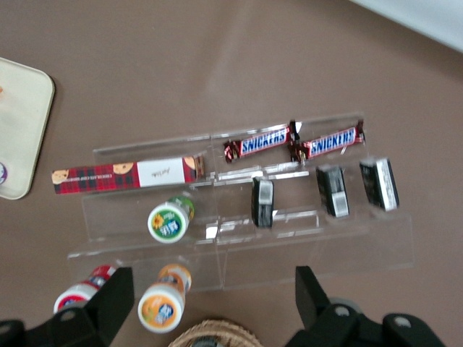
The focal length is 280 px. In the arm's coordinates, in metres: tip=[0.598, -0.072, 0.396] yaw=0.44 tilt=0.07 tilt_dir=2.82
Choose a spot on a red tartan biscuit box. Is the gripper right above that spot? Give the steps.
Red tartan biscuit box: at (187, 169)
Spot straight below the gripper: (240, 184)
Error right in the picture ≈ -0.082 m
Error up in the picture ≈ 0.037 m
Picture right, in the arm's axes = (cos(yaw), sin(yaw)) = (cos(0.44), sin(0.44)) = (0.905, 0.426)
Picture up, in the arm's axes = (-sin(yaw), cos(yaw)) = (-0.426, 0.905)
Move = error right * picture right + error up * picture up = -0.082 * (0.905, 0.426) + 0.037 * (-0.426, 0.905) = (-0.090, -0.001) m
New position = tip + move = (0.598, -0.072) + (-0.090, -0.001) = (0.508, -0.073) m
Distance to move = sqrt((-0.090)^2 + (-0.001)^2) = 0.090 m
Lined up (within 0.02 m)? 0.090 >= 0.02, so no
